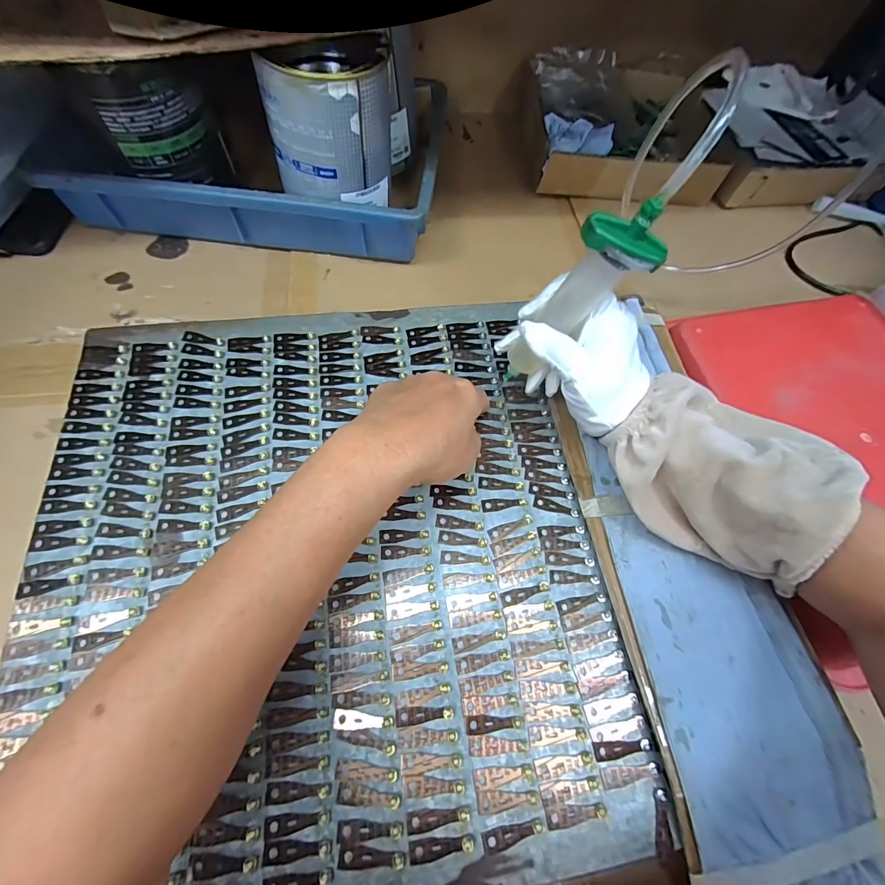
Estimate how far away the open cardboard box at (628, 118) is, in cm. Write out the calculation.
Edges: (526, 101), (739, 101)
True size ≈ 27.0 cm
Size in pixels = 739 - 526 = 213 px
Focal length ≈ 400 px
Distance from the camera = focal length * true size / size in pixels = 400 * 27.0 / 213 = 50.7 cm
